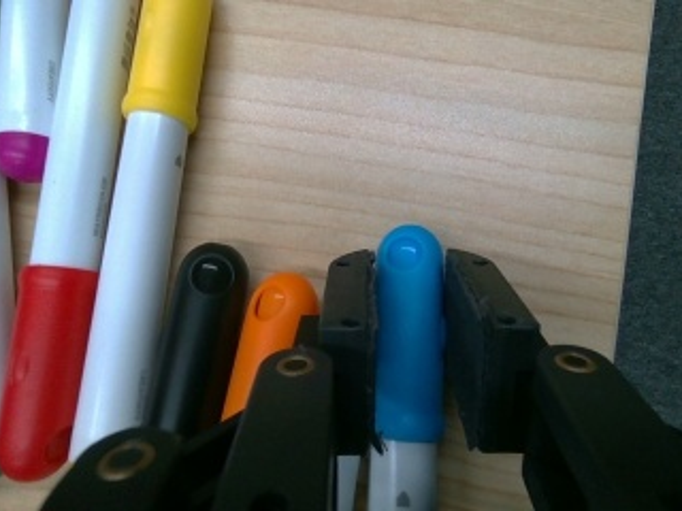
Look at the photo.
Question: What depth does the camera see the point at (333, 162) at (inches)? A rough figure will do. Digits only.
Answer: 5

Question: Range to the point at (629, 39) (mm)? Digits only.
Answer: 122

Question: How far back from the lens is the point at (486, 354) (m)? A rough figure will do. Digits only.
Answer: 0.07

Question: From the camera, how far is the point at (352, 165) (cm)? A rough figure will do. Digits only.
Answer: 12

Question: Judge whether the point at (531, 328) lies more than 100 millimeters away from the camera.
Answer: no

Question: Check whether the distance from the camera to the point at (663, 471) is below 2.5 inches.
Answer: yes

